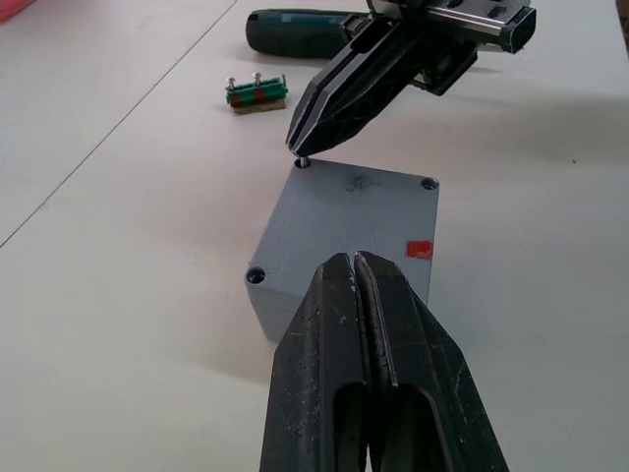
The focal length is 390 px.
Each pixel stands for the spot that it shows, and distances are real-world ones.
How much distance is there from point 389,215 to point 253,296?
0.067 meters

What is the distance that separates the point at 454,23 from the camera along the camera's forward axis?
0.501 feet

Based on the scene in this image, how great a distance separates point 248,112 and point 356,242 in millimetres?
195

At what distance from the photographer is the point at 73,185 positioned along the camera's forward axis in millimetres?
277

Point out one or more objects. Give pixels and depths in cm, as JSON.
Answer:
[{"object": "small screw", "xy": [304, 161], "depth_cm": 18.8}]

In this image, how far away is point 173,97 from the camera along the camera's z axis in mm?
331

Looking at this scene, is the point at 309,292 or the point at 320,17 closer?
the point at 309,292

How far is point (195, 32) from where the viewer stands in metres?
0.397

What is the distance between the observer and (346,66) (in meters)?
0.172

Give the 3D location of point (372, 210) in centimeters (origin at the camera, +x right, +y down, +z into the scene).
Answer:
(2.6, -1.0, 17.1)

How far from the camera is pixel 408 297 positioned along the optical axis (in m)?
0.072

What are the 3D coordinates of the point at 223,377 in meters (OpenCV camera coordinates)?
(-0.044, 0.069, 0.188)

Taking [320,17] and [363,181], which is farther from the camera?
[320,17]

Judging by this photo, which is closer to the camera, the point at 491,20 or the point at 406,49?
the point at 491,20

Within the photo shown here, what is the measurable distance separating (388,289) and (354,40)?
0.146 meters

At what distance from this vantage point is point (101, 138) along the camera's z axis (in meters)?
0.307

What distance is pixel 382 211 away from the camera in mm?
170

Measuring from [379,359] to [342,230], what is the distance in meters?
0.105
